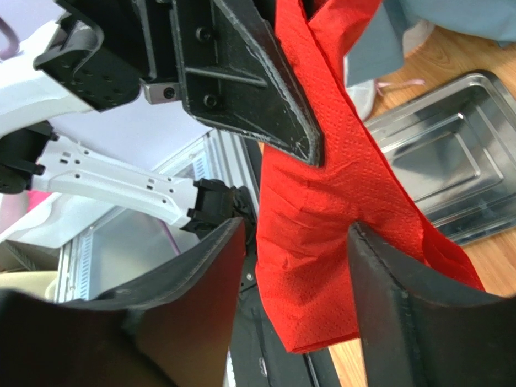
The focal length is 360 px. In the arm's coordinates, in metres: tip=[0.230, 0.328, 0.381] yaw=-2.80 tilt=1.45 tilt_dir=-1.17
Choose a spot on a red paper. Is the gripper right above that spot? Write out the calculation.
Red paper: pixel (316, 198)
Spot straight below the gripper: (294, 228)
Offset right in the picture ≈ 0.015 m
Offset up in the picture ≈ 0.005 m
Picture right, in the arm's axes = (cos(yaw), sin(yaw)) = (cos(-2.80), sin(-2.80)) = (-0.942, -0.335)
Picture up, in the arm's axes = (-sin(yaw), cos(yaw)) = (0.335, -0.942)
Move = offset right × picture right + offset up × picture up = 0.015 × (-0.942, -0.335) + 0.005 × (0.335, -0.942) = (-0.012, -0.010) m
New position = tip + move = (0.230, 0.328) + (-0.012, -0.010) = (0.218, 0.318) m
Length of the move = √((-0.012)² + (-0.010)²) = 0.016 m
Lined up (within 0.02 m)? 0.016 < 0.02, so yes
